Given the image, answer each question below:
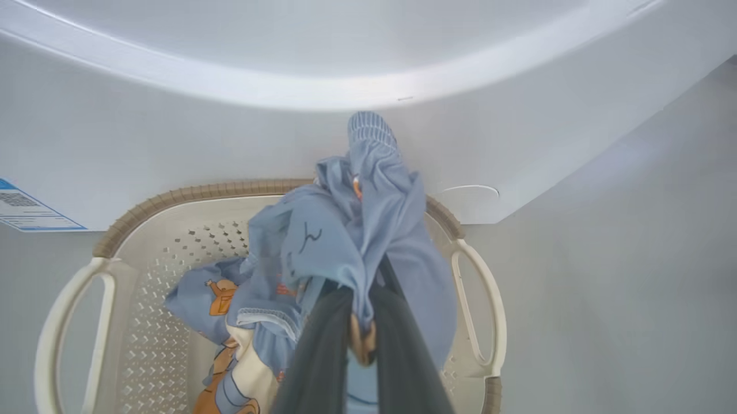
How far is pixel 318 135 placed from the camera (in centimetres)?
20.3

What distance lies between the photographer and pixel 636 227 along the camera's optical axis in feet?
1.598

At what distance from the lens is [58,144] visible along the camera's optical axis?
0.174 metres

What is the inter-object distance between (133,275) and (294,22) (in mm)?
217

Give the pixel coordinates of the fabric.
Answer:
(369,219)

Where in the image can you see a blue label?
[23,210]

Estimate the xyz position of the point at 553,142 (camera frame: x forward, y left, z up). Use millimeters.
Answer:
(246, -161, 53)

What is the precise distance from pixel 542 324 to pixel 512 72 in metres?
0.342

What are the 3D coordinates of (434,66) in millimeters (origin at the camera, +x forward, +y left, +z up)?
(173, -41, 83)

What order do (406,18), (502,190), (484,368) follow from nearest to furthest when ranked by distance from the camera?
(406,18) < (484,368) < (502,190)

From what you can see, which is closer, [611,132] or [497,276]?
[611,132]

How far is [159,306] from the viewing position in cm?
23.8

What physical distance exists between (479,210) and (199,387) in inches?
14.06

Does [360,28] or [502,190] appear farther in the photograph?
[502,190]

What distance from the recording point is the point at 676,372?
37.4 centimetres

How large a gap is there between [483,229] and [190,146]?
15.02 inches

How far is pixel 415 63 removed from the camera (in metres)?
0.171

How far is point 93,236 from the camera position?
0.308 m

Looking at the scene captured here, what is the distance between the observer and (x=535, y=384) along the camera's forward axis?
1.089ft
